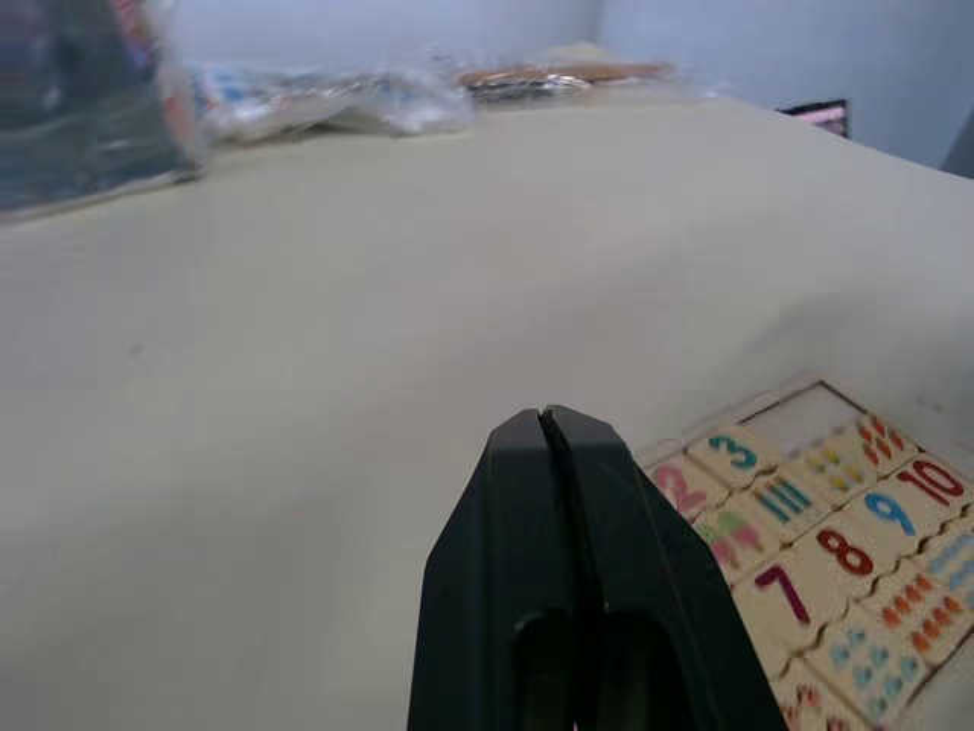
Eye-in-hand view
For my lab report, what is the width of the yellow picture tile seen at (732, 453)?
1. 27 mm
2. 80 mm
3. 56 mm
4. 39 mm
1. 27 mm
